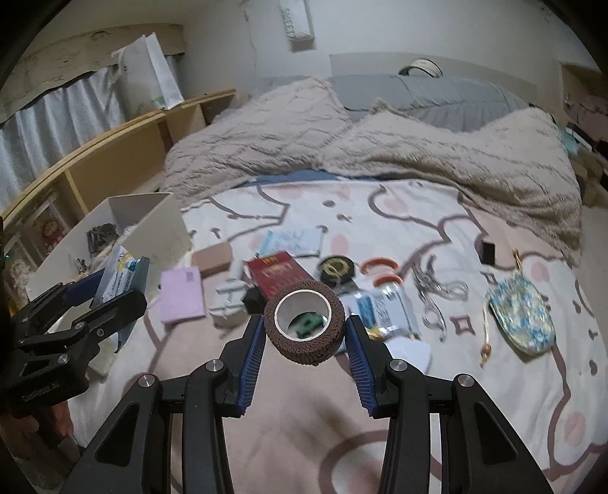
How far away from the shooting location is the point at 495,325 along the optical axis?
19.2cm

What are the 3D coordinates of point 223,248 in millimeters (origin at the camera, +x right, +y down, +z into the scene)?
(-141, -23, 384)

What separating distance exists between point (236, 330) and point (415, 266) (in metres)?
0.233

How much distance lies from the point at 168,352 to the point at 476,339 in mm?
361

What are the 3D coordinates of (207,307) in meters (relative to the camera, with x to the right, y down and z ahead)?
(-0.137, 0.064, 0.302)

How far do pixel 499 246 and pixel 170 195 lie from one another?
0.549 meters

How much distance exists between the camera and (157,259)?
334 millimetres

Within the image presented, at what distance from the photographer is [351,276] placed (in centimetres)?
28.3

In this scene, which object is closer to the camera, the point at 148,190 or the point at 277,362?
the point at 277,362

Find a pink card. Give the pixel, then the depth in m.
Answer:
[181, 295], 0.302 m

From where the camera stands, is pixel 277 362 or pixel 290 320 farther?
pixel 277 362

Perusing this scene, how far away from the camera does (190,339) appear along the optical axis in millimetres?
260

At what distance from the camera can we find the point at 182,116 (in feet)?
2.854

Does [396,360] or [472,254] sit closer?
[396,360]

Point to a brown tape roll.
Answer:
(305, 322)

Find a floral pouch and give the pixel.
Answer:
(521,319)

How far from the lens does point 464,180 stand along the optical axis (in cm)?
35.5

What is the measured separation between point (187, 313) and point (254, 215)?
0.849ft

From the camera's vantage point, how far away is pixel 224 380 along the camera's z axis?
74mm

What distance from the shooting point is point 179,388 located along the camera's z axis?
6.8 centimetres

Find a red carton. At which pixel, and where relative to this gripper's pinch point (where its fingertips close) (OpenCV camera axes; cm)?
[276, 272], offset (-3.6, -2.5, 14.2)
